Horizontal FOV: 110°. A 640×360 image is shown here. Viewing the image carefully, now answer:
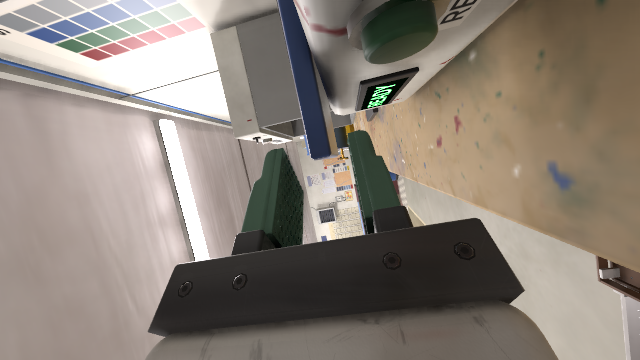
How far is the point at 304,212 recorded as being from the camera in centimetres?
585.7

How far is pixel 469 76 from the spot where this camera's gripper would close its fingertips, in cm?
10.6

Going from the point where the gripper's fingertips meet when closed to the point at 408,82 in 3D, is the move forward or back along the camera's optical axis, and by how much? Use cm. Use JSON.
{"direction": "forward", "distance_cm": 2.8}

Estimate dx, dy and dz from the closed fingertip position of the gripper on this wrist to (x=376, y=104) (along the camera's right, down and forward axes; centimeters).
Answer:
(5.1, -6.2, 8.1)

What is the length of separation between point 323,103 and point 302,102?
0.019m

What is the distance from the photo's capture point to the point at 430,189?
9.680ft

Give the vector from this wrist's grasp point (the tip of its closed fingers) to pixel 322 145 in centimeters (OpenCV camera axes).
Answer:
(0.0, -1.0, -1.1)

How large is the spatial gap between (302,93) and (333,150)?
3.9 centimetres

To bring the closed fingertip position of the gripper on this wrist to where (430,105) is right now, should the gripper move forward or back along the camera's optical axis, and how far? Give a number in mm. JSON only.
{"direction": "forward", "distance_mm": 76}

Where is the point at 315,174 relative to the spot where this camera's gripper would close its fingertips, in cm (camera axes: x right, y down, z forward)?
(-13.2, -15.1, 647.6)

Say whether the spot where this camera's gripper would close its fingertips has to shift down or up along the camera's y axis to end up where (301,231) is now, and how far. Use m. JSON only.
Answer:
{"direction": "down", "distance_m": 0.035}

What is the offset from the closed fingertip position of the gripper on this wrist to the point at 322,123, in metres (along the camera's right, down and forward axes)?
(0.000, -0.021, -0.012)

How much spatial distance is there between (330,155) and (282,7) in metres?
0.078

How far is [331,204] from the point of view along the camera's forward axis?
6654 millimetres

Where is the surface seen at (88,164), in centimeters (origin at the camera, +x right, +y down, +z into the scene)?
(-122.9, -8.2, 121.1)

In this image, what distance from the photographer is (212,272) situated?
70 millimetres

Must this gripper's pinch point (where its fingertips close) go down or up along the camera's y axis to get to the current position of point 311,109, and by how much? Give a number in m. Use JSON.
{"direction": "up", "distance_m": 0.029}

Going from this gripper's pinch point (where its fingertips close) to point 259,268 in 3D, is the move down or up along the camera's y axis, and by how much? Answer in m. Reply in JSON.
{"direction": "down", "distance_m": 0.034}

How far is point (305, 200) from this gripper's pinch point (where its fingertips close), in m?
6.148

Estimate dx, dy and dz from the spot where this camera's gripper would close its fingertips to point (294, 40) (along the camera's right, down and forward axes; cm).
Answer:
(-1.5, -6.3, -1.5)
